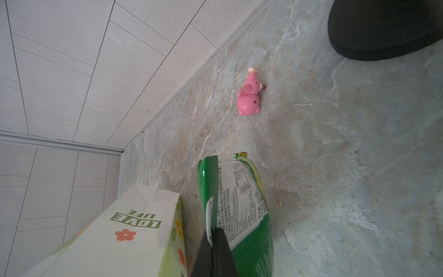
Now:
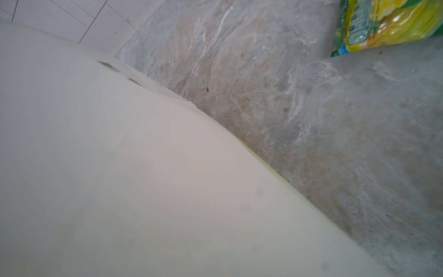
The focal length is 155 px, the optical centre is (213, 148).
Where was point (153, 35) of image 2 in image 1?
[164, 130]
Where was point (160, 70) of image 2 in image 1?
[168, 163]
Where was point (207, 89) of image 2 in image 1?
[195, 196]
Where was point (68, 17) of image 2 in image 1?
[110, 118]
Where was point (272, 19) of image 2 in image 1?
[232, 159]
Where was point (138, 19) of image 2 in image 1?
[155, 110]
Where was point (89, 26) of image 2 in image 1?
[123, 119]
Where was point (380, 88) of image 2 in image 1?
[288, 251]
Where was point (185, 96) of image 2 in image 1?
[183, 195]
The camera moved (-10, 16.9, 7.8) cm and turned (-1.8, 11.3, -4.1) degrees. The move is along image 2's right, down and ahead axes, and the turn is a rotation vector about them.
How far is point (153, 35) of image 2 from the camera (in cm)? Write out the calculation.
Same point in image 1: (164, 130)
Lens distortion: small, but non-square pixels can throw off triangulation
Depth by eye ≈ 36.9 cm
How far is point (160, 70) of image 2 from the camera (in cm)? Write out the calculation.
Same point in image 1: (168, 163)
Lens distortion: small, but non-square pixels can throw off triangulation
Depth by eye ≈ 33.0 cm
